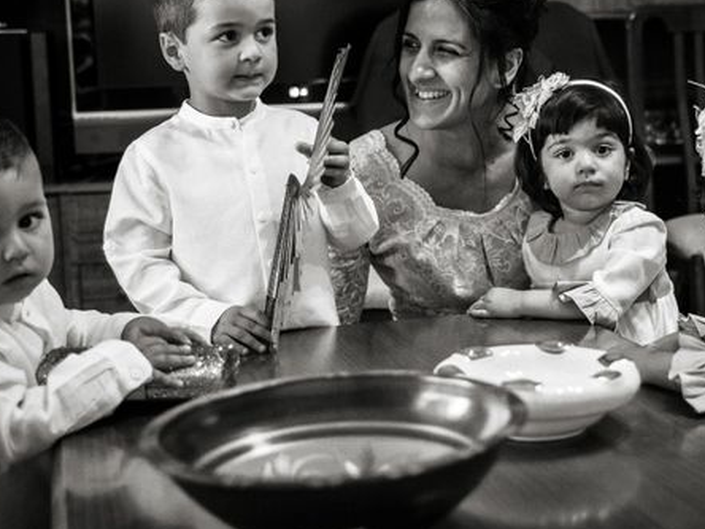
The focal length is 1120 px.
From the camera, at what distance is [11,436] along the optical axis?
1123 millimetres

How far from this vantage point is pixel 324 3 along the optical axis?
3980mm

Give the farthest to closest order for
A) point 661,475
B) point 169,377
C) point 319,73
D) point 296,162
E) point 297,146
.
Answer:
point 319,73
point 296,162
point 297,146
point 169,377
point 661,475

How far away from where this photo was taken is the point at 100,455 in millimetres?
1100

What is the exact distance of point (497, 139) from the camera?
213 cm

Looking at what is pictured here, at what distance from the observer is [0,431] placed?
44.1 inches

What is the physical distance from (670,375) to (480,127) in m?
0.96

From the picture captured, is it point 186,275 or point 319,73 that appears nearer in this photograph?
point 186,275

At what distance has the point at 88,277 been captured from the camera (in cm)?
353

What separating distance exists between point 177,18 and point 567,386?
1.03 meters

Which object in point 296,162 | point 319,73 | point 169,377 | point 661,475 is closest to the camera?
point 661,475

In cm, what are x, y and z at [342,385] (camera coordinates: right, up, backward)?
(-1, -10, -94)

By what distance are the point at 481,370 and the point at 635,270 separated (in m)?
0.61

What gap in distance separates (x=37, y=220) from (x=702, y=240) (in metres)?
2.30

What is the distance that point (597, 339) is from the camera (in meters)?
1.53

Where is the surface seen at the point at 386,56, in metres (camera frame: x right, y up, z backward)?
(0.09, 0.56, -3.00)

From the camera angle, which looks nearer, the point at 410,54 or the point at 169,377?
the point at 169,377

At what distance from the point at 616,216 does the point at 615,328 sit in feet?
0.69

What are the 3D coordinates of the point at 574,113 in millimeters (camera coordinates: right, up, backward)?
(354, 241, -1765)

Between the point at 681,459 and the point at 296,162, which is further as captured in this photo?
the point at 296,162

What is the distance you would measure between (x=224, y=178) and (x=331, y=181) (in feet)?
0.61

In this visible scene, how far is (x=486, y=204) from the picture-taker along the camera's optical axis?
2099 millimetres

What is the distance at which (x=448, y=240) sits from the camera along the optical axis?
202 cm
